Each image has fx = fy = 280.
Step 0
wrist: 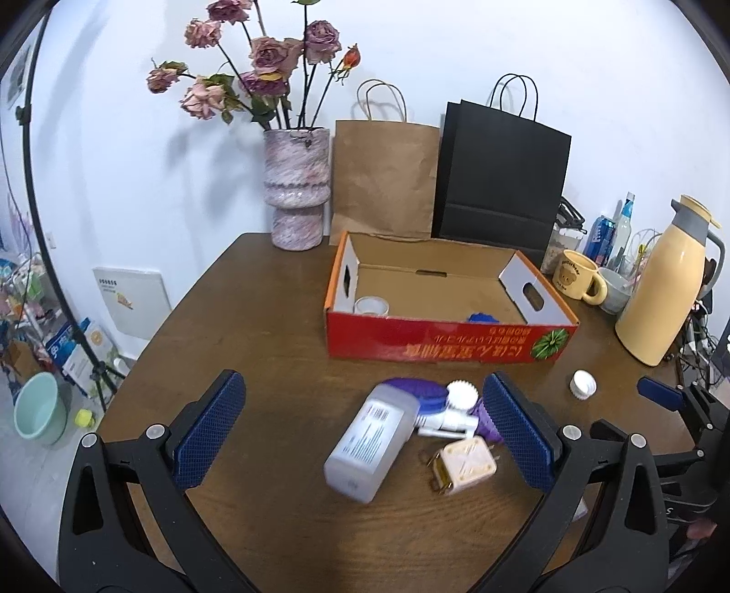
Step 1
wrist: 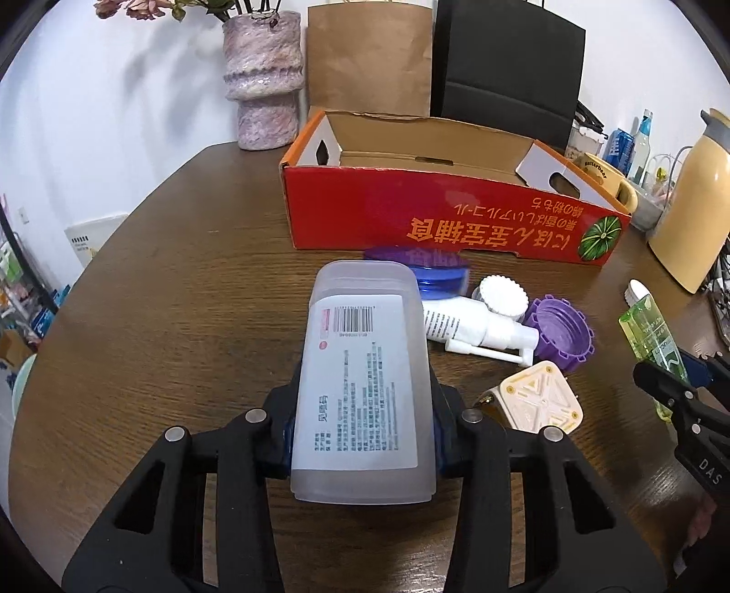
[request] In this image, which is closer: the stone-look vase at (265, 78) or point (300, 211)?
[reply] Point (300, 211)
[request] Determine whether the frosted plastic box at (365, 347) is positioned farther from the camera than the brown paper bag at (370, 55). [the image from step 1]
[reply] No
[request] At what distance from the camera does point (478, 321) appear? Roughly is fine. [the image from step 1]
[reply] 138 mm
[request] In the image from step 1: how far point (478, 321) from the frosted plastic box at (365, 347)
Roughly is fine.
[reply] 84 mm
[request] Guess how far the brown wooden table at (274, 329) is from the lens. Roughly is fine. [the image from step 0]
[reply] 351 mm
